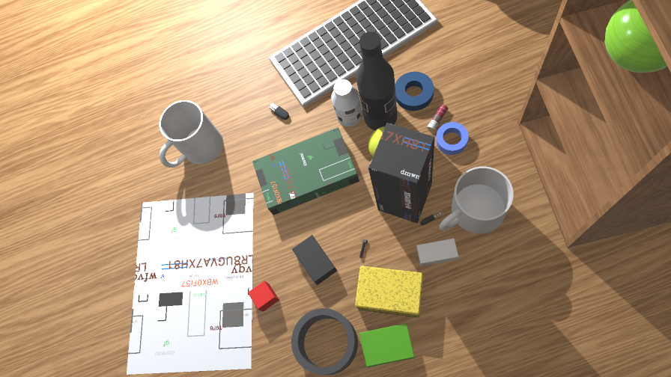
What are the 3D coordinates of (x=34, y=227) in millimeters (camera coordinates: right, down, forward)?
(-556, 71, 1003)

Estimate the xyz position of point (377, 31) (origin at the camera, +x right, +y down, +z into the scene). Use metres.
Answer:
(0.078, -0.296, 1.024)

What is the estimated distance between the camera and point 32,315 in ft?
3.099

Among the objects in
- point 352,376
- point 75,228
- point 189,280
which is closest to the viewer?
point 352,376

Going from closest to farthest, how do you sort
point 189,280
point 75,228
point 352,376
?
point 352,376 < point 189,280 < point 75,228

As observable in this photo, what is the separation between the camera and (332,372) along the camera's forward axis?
798 millimetres

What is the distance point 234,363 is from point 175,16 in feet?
2.319

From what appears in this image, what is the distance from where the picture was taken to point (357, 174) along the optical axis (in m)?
0.910

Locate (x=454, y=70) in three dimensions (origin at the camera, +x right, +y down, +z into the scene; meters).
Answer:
(0.216, -0.215, 0.988)

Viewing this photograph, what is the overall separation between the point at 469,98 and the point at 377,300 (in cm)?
39.8

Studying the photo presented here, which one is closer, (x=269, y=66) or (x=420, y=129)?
(x=420, y=129)

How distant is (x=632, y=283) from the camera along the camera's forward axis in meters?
0.823

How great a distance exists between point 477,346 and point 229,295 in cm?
40.6

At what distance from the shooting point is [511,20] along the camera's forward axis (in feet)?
3.301

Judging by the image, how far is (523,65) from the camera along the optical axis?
38.25 inches

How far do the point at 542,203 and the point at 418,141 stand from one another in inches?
10.99

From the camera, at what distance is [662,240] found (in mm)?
837

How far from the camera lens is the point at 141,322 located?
91.2 centimetres

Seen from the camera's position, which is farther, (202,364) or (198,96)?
(198,96)

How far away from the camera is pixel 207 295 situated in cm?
91.1

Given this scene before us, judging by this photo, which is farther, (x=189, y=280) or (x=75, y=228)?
(x=75, y=228)

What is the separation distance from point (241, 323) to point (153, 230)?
0.785ft
